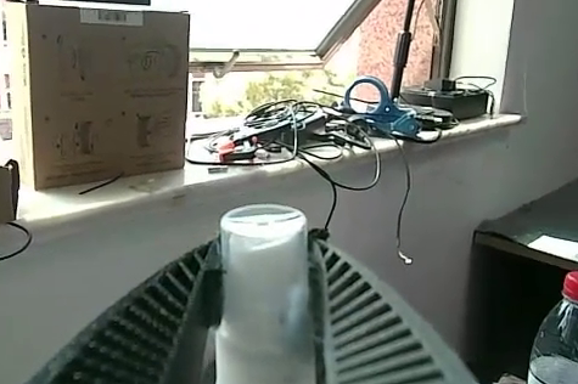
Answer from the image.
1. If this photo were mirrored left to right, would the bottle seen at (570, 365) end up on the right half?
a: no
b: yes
a
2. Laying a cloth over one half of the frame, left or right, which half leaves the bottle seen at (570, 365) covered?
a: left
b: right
b
